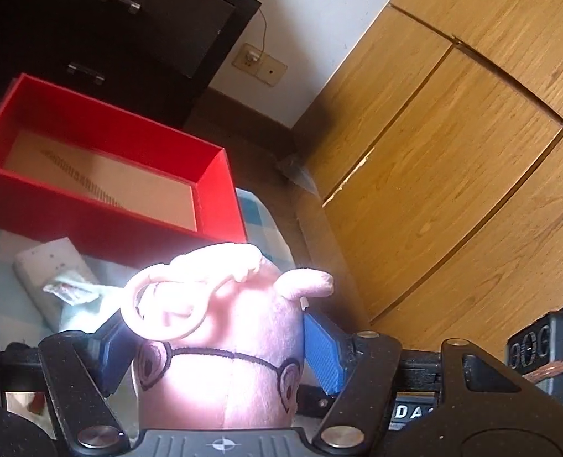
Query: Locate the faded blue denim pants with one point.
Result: This photo doesn't show any faded blue denim pants.
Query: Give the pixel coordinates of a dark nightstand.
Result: <135, 11>
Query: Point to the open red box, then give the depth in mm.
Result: <112, 177>, 472 mm
